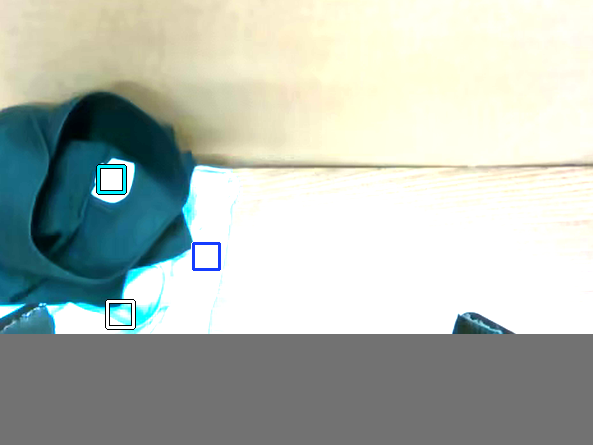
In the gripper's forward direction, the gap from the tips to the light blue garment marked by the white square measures 0.170 m.
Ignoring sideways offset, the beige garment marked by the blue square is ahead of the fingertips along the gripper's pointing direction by 0.264 m.
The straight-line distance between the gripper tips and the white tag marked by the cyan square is 0.228 m.
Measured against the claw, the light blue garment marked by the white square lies left.
